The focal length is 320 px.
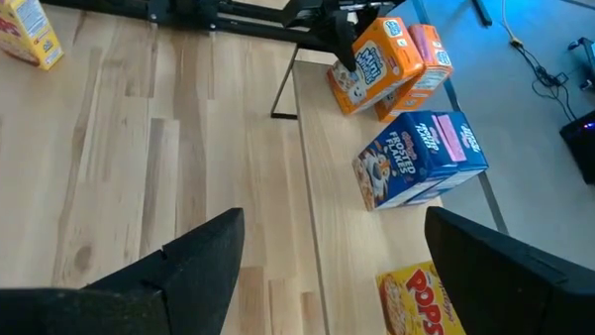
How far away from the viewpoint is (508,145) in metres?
2.155

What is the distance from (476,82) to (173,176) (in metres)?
2.522

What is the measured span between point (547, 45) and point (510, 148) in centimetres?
163.2

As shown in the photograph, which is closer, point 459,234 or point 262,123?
point 459,234

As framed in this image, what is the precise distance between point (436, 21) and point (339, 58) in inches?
104.83

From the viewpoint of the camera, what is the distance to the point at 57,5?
57.4 cm

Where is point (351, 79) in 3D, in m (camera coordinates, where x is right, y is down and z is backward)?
(0.075, -0.120, -0.437)

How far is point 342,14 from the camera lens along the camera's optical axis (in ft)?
1.287

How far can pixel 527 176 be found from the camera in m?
2.067

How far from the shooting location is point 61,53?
529mm

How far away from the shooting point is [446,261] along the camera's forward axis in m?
0.090

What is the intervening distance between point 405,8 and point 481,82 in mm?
842

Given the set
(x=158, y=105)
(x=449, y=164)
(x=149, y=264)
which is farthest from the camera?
(x=158, y=105)

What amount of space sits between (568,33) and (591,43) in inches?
23.17

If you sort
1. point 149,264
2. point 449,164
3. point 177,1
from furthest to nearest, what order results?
1. point 177,1
2. point 449,164
3. point 149,264

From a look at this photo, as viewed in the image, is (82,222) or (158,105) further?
(158,105)

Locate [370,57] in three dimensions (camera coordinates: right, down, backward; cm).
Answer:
(9.2, -13.7, -39.8)

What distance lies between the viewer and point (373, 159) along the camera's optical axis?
15.04 inches

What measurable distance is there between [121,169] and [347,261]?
356 mm

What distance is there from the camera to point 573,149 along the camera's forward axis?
233.0 centimetres

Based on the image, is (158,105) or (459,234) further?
(158,105)

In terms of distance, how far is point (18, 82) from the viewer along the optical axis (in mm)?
496

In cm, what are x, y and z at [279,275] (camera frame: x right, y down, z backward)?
(-2.6, 16.2, -48.6)
